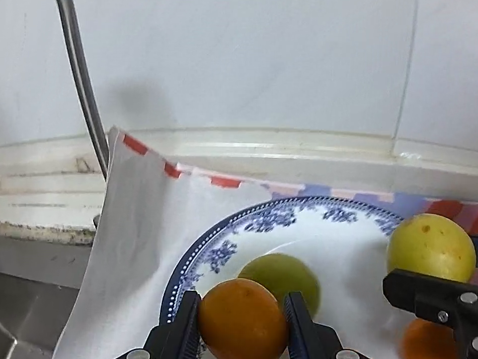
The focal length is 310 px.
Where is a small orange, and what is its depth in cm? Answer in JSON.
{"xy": [241, 321], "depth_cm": 10.0}
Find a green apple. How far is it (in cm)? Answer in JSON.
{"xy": [428, 244], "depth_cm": 12.1}
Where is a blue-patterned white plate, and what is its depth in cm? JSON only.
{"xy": [339, 237], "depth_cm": 24.1}
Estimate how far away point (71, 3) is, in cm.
11.7
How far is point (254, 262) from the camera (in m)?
0.175
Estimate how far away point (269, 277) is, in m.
0.165
